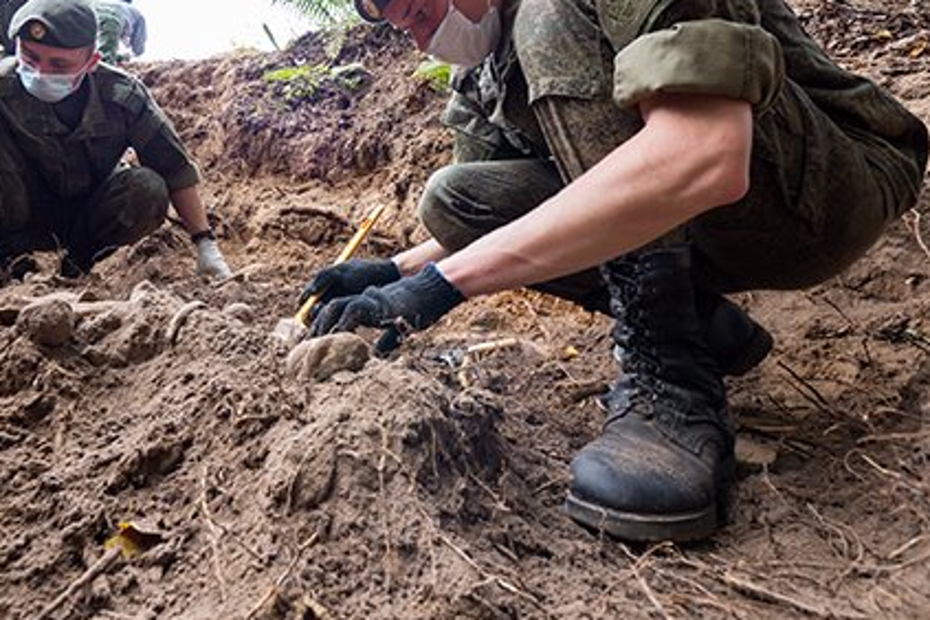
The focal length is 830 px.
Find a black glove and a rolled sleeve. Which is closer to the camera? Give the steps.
Black glove: at (392, 308), depth ≈ 93.1 cm
Rolled sleeve: at (702, 64), depth ≈ 79.8 cm
Compare the depths: 79.8 < 93.1
Closer to the camera: rolled sleeve
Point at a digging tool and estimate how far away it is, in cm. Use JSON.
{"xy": [304, 313], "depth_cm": 116.1}
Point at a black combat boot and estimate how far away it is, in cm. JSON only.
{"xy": [656, 412], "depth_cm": 94.8}
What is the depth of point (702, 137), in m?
0.812
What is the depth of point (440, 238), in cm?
137.5
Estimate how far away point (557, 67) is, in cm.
96.5
